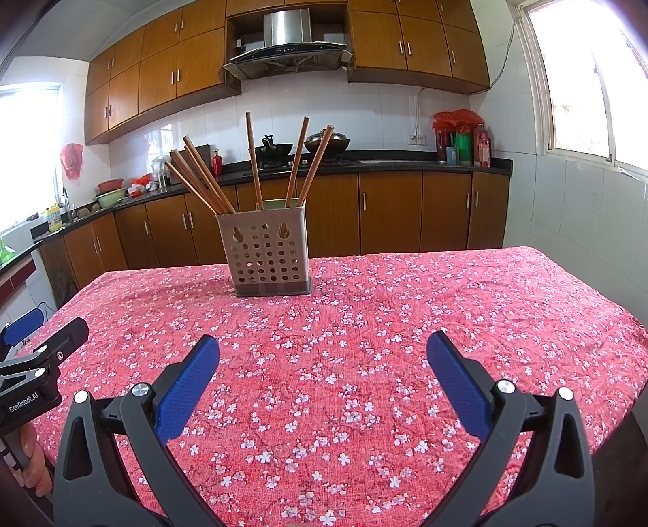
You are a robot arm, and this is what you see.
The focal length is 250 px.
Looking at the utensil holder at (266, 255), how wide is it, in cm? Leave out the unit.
13.1
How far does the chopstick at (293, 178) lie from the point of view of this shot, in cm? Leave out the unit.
31.8
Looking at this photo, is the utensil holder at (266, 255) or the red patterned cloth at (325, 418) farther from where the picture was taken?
utensil holder
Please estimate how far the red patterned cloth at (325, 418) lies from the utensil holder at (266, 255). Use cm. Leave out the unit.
25.5
